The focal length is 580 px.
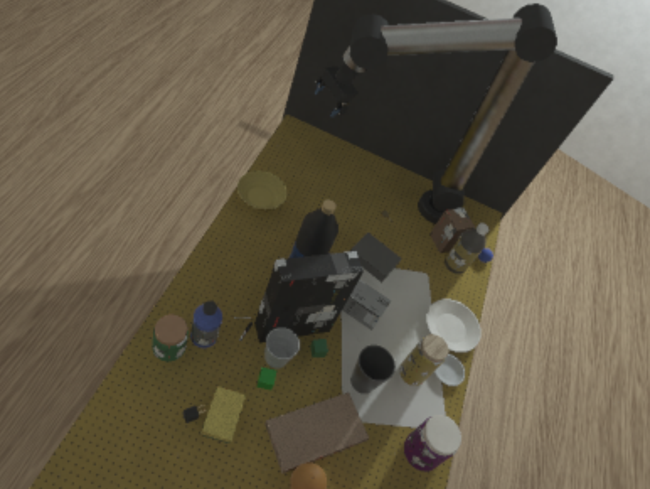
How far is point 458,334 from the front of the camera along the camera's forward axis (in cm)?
156.5

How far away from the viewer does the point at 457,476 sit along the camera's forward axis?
2.319m

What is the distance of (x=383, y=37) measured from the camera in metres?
1.330

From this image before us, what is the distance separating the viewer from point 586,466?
2.489 metres

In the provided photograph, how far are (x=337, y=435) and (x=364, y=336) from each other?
0.901ft

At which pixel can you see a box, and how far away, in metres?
(307, 294), 1.264 metres

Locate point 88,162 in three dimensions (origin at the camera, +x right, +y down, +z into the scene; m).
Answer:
(-1.121, -0.388, 2.726)

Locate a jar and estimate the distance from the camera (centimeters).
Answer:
(170, 338), 125.8 centimeters

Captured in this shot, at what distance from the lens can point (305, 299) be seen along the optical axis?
50.47 inches

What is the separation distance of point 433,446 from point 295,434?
0.969ft

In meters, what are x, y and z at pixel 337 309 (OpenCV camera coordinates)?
(0.030, 0.152, 1.375)

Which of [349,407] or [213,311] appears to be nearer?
[213,311]

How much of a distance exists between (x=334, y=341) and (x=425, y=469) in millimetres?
357

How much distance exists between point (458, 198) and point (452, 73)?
35.8cm

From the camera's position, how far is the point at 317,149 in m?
1.843

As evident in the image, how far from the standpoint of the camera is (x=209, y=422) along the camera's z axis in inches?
48.99

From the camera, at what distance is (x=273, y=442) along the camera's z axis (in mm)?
1265
